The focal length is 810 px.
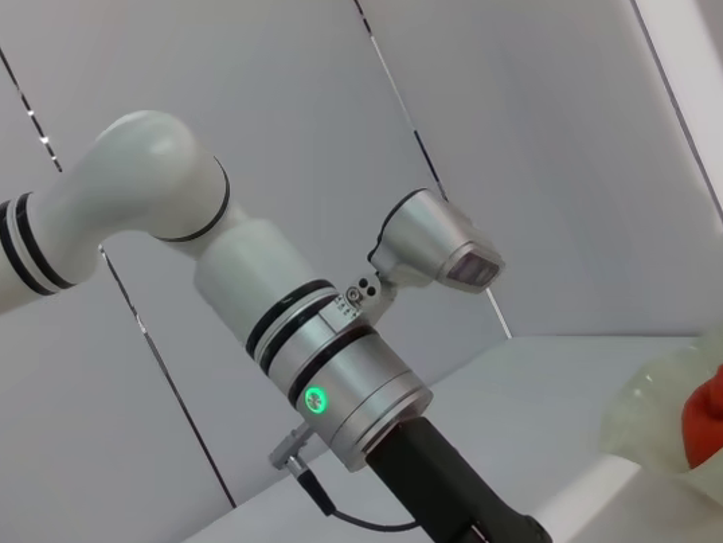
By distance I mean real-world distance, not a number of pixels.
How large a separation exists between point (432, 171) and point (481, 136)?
0.448 ft

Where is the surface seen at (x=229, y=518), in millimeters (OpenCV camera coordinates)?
(-141, 264, 888)

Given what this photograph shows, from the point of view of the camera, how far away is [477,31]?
33.33 inches

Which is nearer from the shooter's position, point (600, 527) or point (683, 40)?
point (600, 527)

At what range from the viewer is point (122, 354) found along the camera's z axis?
0.930m

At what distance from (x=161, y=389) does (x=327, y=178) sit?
0.319 metres

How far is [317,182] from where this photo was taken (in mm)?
1010

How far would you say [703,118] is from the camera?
65.2 centimetres

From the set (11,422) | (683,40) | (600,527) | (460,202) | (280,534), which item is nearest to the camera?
(600,527)

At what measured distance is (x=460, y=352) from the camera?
1.059 meters

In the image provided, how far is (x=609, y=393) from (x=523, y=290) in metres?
0.275

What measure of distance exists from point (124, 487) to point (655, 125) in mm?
673

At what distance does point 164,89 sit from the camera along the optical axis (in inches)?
37.15

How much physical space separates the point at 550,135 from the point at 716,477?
457mm

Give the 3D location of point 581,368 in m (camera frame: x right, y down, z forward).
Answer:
(0.223, 0.099, 0.819)

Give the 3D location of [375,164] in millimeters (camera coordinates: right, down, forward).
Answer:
(18, -136, 1033)

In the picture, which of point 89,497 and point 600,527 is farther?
point 89,497

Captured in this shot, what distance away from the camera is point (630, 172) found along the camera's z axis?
74.7 cm

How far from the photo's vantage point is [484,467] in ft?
2.290

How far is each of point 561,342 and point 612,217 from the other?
7.72 inches

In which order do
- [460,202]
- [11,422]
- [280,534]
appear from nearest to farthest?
[280,534] < [11,422] < [460,202]

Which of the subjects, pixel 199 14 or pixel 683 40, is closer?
pixel 683 40

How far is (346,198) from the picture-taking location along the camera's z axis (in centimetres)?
102.2
